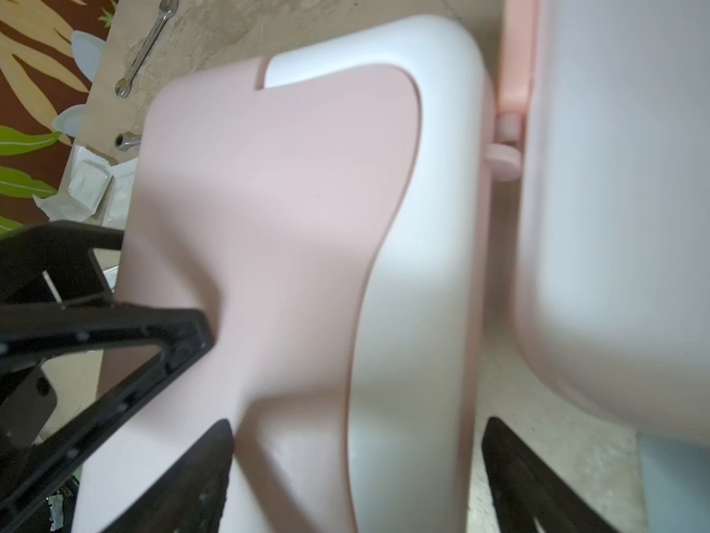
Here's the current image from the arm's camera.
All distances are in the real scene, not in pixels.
line length pixel (74, 462) to pixel (291, 211)	0.10 metres
distant one of pixel (159, 101), pixel (291, 211)	pixel (159, 101)
pixel (129, 79) observed depth	0.44 metres
pixel (323, 499) depth value	0.09 metres
deeper of pixel (324, 204) and pixel (120, 471)	pixel (120, 471)
pixel (74, 462) depth estimate	0.09 metres
